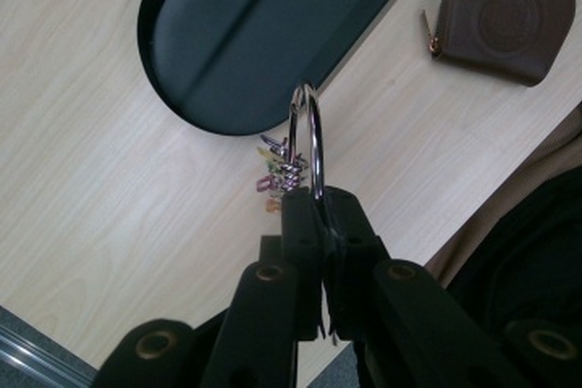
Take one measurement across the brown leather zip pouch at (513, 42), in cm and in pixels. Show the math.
True size ~ 10.9 cm
Opposite edges: (430, 42), (561, 42)
Size in the image = 561 - 430 = 131 px
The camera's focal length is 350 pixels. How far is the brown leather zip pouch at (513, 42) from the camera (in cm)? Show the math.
Depth = focal length * true size / size in the image = 350 * 10.9 / 131 = 29.1 cm
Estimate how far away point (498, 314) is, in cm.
39.3
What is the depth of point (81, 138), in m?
0.315
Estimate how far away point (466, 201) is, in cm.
34.5
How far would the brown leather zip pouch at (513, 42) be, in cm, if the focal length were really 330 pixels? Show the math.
Depth = focal length * true size / size in the image = 330 * 10.9 / 131 = 27.5 cm
